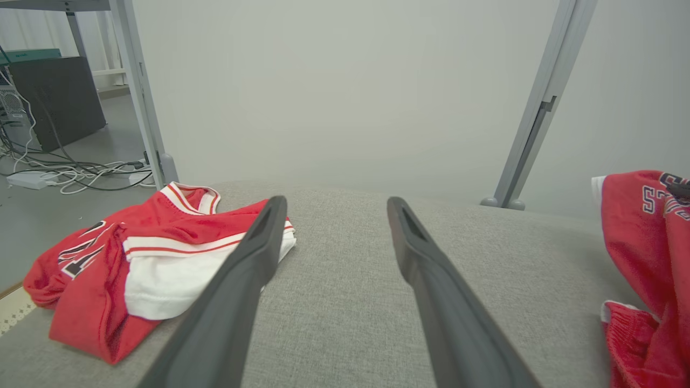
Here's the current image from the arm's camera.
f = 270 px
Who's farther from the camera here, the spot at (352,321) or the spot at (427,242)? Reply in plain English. the spot at (352,321)
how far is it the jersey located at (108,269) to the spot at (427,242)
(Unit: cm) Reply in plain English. About 24.0 cm apart.
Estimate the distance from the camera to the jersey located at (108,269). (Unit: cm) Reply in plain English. Estimated at 19.4 cm.
